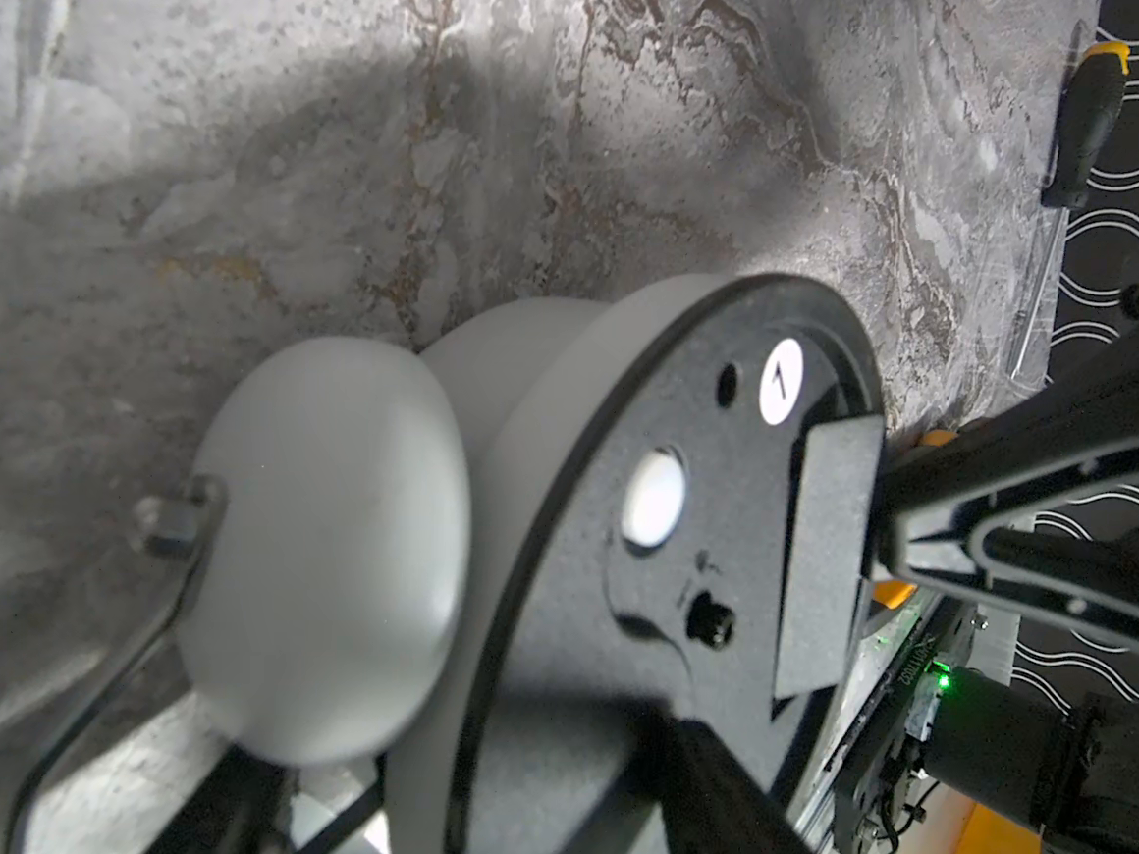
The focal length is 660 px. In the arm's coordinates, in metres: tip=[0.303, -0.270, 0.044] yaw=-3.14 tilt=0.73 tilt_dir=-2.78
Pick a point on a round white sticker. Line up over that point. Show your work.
Round white sticker: pixel (779, 389)
Where the gripper would land: (480, 765)
Gap right in the image ≈ 0.043 m
Gap up in the image ≈ 0.049 m
Image right, in the arm's axes = (cos(yaw), sin(yaw)) = (cos(-3.14), sin(-3.14)) = (-1.000, -0.002)
Image up, in the arm's axes = (-sin(yaw), cos(yaw)) = (0.002, -1.000)
Move = gap right × image right + gap up × image up = 0.043 × (-1.000, -0.002) + 0.049 × (0.002, -1.000) = (-0.043, -0.049) m
New position = tip + move = (0.303, -0.270) + (-0.043, -0.049) = (0.260, -0.319) m
Distance to move = √((-0.043)² + (-0.049)²) = 0.065 m
Lined up to begin with (within 0.02 m)? 0.065 ≥ 0.02, so no
